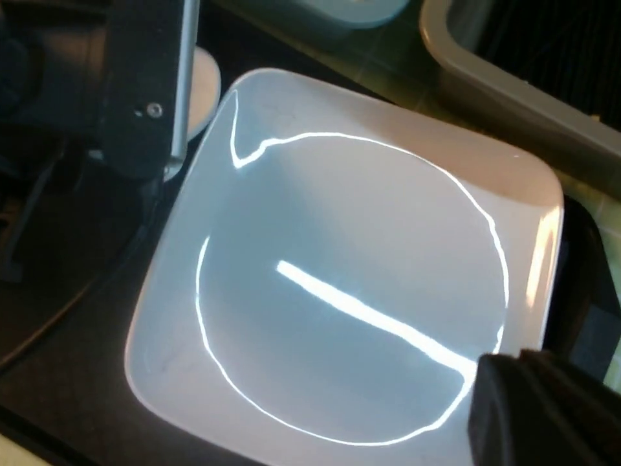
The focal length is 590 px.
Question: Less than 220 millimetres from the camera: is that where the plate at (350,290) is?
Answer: Nope

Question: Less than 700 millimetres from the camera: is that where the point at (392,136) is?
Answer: Yep

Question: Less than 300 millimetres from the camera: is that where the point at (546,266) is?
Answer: Nope

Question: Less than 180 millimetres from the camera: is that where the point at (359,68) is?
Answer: Nope

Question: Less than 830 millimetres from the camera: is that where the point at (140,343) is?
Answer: Yep

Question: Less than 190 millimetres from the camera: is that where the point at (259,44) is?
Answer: Nope

